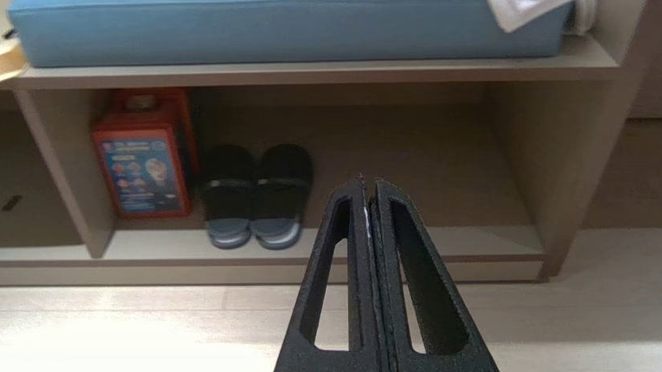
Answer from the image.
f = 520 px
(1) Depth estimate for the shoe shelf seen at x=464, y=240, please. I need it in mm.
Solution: around 938 mm
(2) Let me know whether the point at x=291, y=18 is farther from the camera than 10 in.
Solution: yep
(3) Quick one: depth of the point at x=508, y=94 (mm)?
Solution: around 1096 mm
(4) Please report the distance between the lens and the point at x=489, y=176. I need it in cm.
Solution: around 107.3 cm
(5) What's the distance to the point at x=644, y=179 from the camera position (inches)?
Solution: around 45.9 in
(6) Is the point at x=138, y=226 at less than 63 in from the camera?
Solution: yep
